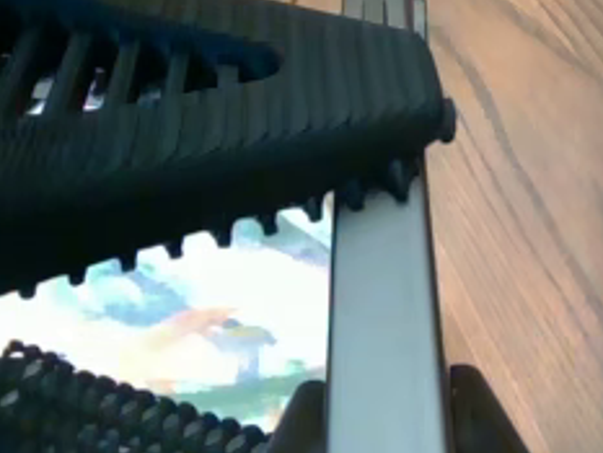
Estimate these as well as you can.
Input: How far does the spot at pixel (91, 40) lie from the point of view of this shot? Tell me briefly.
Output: It's 0.079 meters away.
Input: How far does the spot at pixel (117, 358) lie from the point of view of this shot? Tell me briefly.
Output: It's 1.006 meters away.
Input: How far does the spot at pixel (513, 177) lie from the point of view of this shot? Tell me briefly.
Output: It's 0.372 meters away.
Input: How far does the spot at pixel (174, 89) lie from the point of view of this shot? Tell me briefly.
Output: It's 0.074 meters away.
